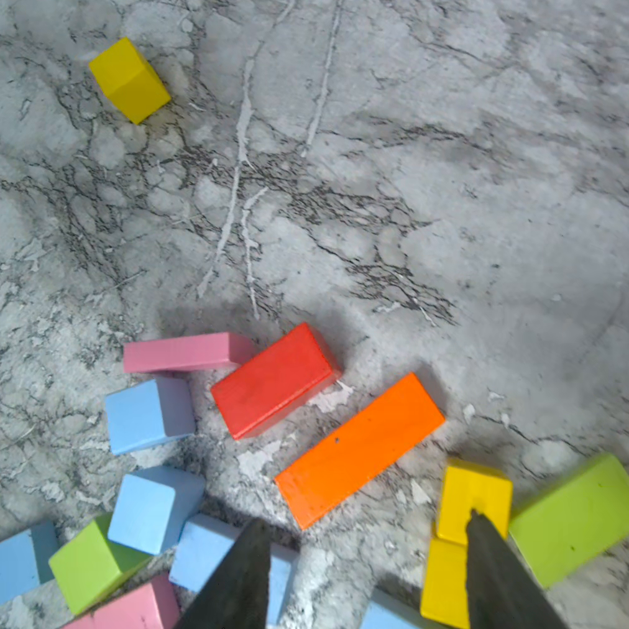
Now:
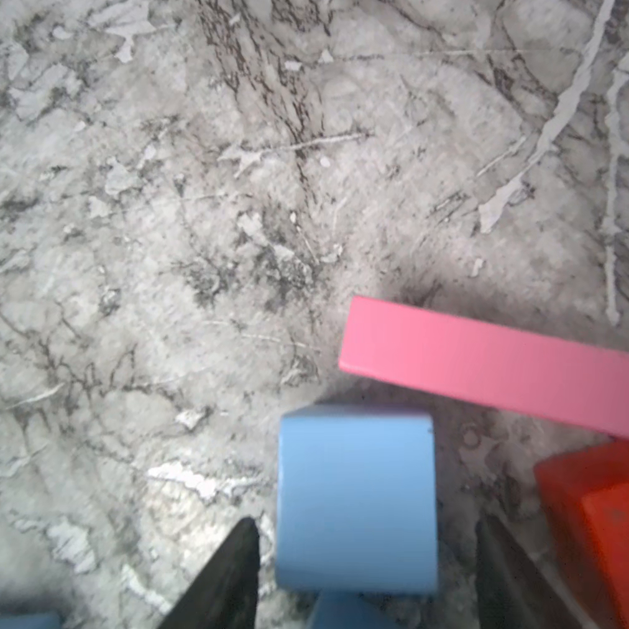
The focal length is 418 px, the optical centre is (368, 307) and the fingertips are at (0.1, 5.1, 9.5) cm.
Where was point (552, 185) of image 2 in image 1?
[225, 268]
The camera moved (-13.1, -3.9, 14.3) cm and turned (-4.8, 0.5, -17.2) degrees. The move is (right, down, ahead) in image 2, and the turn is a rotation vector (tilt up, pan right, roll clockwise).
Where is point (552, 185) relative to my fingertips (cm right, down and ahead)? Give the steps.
Same point in image 1: (225, 268)
Lens distortion: small
Corrected for the turn = (225, 268) rotated by (4.8, -0.5, 17.2) degrees = (242, 191)
Disparity in x = 242 - 552 = -310 px
Pixels from centre = 242 - 368 = -126 px
Depth = (focal length * move right - pixels from centre * move ahead) / disparity = (418 * (-13.1) - (-126) * 14.3) / (-310) = (-5475.8 - (-1801.8)) / (-310) = -3674 / (-310) = 11.9 cm
Right of the camera: about 5.2 cm
Down from the camera: about -3.2 cm
Offset = (right, down, depth) - fingertips = (5.2, -3.2, 11.9) - (0.1, 5.1, 9.5) = (5.1, -8.3, 2.4) cm
Is that point where the fingertips would close? no
